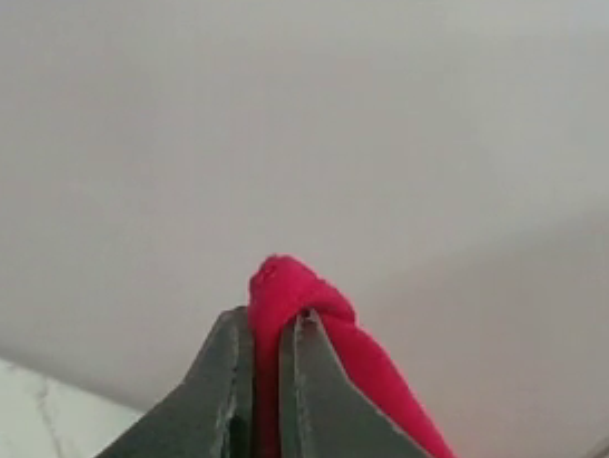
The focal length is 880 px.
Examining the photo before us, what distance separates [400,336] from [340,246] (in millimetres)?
147

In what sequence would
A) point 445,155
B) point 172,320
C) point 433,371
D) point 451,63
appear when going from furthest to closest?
point 433,371 → point 172,320 → point 445,155 → point 451,63

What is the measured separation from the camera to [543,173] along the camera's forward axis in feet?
2.772

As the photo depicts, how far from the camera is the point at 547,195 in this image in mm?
863

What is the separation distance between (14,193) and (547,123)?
0.486 meters

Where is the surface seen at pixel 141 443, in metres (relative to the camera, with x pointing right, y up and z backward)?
(-0.016, -0.022, -0.088)

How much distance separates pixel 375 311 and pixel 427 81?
0.864 feet

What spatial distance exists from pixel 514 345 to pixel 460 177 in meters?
0.247

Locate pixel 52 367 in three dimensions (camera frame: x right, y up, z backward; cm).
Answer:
(-25.8, -14.1, -88.6)

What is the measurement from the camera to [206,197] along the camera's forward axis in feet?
2.613

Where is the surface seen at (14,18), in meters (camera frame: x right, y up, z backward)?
(-0.225, 0.163, -0.669)

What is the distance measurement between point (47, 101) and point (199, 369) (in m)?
0.646

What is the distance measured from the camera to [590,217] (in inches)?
35.05

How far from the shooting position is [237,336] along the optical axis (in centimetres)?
12.5

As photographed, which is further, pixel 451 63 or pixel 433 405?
pixel 433 405

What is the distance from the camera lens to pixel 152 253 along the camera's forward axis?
2.700ft

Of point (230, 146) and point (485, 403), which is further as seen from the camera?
point (485, 403)

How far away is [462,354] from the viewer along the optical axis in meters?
0.974

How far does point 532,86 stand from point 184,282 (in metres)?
0.373

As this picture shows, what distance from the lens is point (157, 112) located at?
2.421 ft

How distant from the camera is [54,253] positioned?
0.804 meters

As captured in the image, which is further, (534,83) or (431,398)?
(431,398)

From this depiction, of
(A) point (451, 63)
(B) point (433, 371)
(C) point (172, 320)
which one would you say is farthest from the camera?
(B) point (433, 371)
